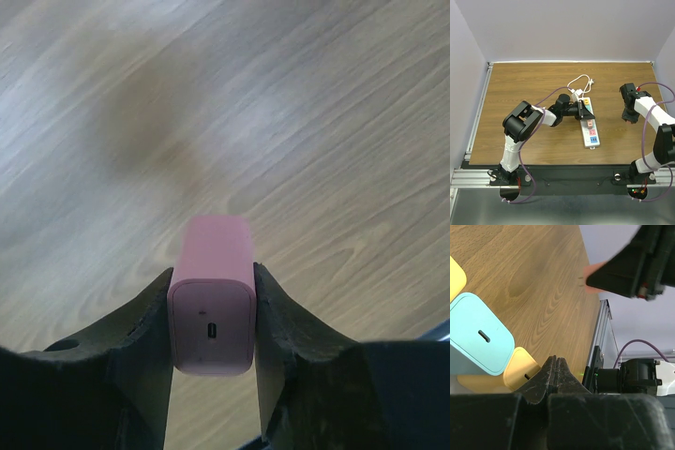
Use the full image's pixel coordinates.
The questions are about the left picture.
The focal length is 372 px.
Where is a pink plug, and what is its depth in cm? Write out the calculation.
Position in the image: (212, 319)
Edge pixels: (168, 295), (255, 295)
Span in pixels = 255 - 168 = 87 px
Actual span: about 2.6 cm
Depth = focal length * actual span / span in pixels = 372 * 2.6 / 87 = 11.1 cm
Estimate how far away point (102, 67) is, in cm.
17.3
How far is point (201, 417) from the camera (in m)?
0.287
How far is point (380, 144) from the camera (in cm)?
22.3
